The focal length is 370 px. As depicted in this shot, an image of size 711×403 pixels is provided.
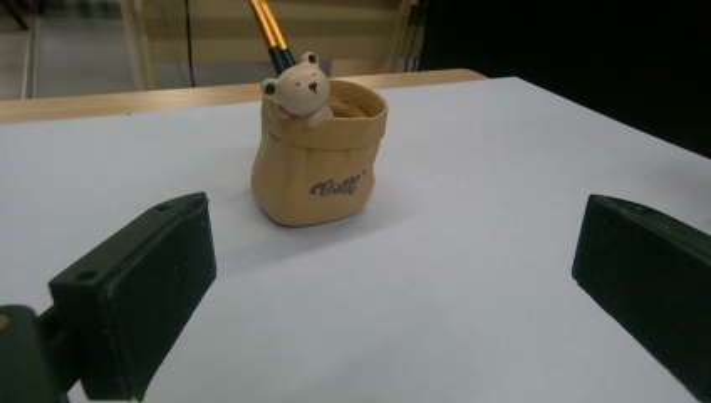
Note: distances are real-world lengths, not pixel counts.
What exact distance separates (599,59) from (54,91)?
2335 millimetres

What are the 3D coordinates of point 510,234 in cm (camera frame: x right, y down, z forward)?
(11.6, 2.4, 27.2)

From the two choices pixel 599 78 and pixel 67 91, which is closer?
pixel 599 78

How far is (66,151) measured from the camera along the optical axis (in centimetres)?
26.6

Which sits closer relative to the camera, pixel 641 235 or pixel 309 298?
pixel 641 235

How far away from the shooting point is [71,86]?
6.130ft

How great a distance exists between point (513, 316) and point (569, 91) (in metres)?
1.164

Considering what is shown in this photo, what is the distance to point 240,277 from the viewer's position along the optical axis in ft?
0.656

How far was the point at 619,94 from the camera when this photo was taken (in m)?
1.010

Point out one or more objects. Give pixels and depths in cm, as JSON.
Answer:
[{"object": "little bear", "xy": [295, 84], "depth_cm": 18.0}]

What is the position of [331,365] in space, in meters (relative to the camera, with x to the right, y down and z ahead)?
(-0.011, 0.076, 0.168)

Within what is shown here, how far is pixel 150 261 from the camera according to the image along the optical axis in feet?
0.214

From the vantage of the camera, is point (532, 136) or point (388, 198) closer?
point (388, 198)

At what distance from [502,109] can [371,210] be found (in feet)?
1.044

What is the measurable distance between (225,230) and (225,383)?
0.320 feet

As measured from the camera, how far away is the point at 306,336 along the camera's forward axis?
0.178 m

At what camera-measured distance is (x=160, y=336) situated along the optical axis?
0.067 m

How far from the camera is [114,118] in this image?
31.2cm
